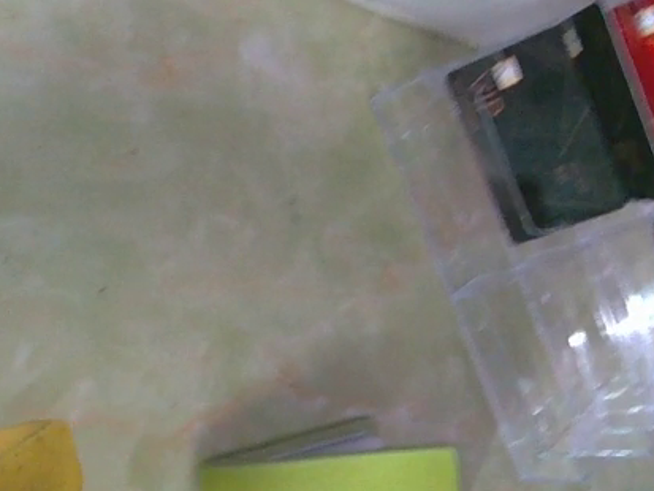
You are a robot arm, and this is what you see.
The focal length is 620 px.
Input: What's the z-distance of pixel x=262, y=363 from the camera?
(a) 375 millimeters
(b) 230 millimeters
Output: b
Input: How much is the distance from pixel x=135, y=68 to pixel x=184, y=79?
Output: 18 millimeters
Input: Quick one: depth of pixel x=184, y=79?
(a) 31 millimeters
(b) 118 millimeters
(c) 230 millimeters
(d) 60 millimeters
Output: c
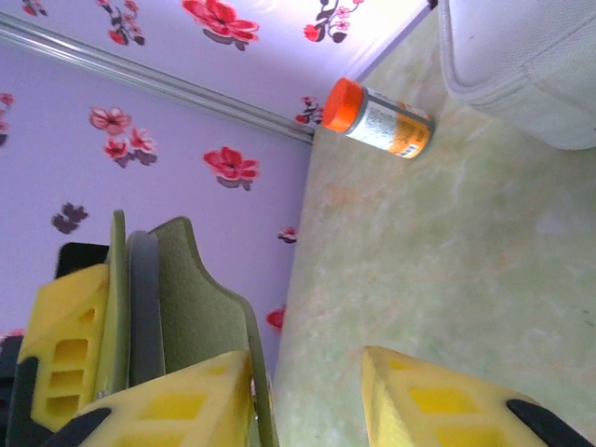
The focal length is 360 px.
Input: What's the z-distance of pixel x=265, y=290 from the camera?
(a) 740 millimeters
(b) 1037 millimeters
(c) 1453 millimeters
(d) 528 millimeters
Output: a
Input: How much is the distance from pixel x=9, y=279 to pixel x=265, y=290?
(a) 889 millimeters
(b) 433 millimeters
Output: b
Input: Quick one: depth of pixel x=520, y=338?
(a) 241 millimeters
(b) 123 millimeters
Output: a
